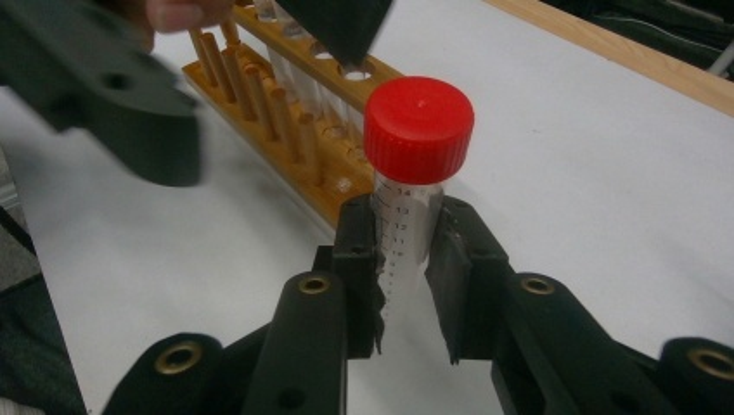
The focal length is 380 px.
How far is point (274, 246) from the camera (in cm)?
24.8
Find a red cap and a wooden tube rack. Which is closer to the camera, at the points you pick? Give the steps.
Red cap: at (419, 113), depth ≈ 5.6 cm
Wooden tube rack: at (314, 156), depth ≈ 23.7 cm
Depths: 5.6 < 23.7
Closer to the camera: red cap
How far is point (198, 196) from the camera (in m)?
0.274
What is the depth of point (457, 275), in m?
0.077
